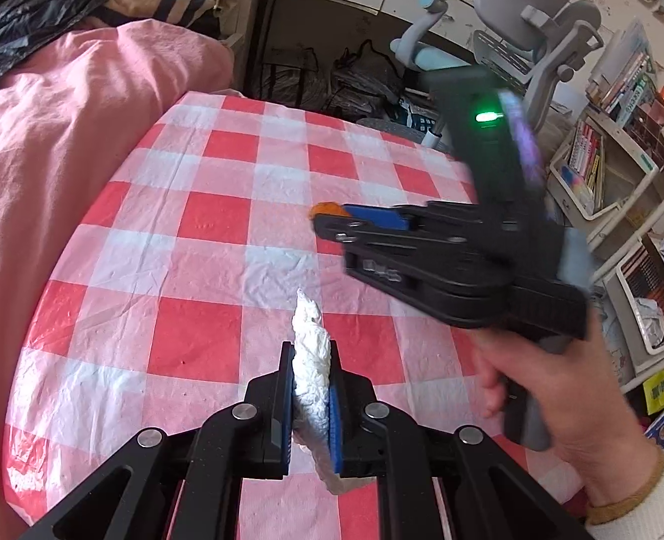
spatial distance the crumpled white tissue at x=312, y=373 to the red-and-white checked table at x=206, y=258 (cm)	15
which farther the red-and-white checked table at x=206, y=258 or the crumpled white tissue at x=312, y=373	red-and-white checked table
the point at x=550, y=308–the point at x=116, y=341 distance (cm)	22
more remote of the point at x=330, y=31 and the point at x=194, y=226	point at x=330, y=31
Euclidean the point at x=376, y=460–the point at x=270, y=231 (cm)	21
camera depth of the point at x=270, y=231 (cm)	25
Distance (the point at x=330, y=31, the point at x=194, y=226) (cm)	151
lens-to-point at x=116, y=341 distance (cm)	15
